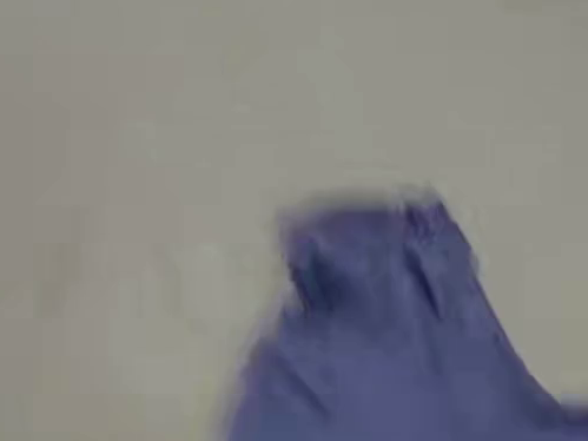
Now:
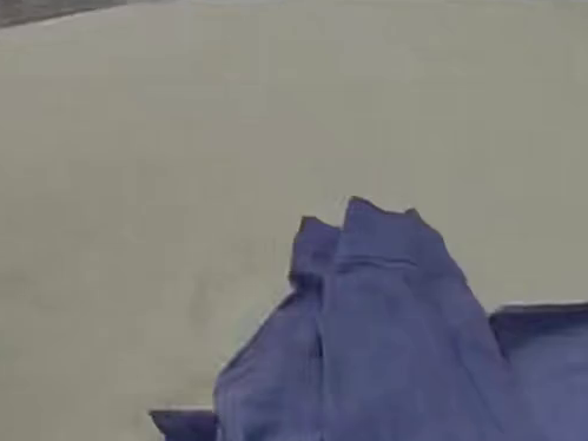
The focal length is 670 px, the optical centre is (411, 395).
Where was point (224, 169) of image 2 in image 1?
[97, 111]
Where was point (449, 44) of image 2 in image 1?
out of view
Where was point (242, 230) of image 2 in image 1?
[110, 193]
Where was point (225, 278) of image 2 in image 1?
[87, 257]
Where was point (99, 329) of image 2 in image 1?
out of view
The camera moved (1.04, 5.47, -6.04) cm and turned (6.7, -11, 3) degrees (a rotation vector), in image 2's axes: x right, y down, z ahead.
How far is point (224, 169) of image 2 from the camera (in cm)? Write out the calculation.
In image 1: (97, 111)
Lens distortion: too large to triangulate
Depth by eye ≈ 58.6 cm
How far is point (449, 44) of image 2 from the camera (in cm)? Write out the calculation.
In image 1: out of view, so can't triangulate
Depth by eye ≈ 86.8 cm
